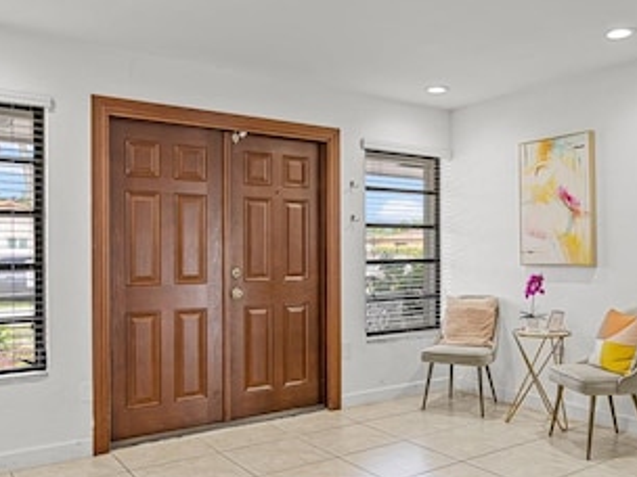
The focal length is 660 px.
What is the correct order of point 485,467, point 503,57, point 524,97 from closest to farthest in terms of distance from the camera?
point 485,467 → point 503,57 → point 524,97

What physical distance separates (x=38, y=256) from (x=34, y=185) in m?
0.41

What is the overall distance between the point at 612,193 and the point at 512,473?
205 cm

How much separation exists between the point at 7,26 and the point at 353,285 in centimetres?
279

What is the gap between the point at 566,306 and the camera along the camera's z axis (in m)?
4.59

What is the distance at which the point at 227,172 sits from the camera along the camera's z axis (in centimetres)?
476

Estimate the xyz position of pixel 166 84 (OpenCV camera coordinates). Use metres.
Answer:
(-0.95, -0.98, 4.44)

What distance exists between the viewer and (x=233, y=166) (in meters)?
4.79

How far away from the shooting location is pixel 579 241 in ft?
14.6

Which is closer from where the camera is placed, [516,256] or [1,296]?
[1,296]

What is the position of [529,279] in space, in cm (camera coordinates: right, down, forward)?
(161, 31, 482)

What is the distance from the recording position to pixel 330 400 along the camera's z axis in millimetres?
5028

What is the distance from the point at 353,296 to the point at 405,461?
168cm

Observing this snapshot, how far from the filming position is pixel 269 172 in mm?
4943

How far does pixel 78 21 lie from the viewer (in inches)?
150

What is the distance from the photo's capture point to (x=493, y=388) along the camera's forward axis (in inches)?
203

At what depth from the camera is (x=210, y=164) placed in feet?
15.4

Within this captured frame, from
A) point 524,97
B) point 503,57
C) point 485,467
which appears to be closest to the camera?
point 485,467

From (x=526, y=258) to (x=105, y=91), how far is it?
3113mm

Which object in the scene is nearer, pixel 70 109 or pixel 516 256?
pixel 70 109

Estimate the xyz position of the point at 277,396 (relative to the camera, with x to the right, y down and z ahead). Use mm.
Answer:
(-286, 1191, 4936)

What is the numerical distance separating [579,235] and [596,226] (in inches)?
5.1

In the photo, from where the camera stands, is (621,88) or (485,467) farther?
(621,88)
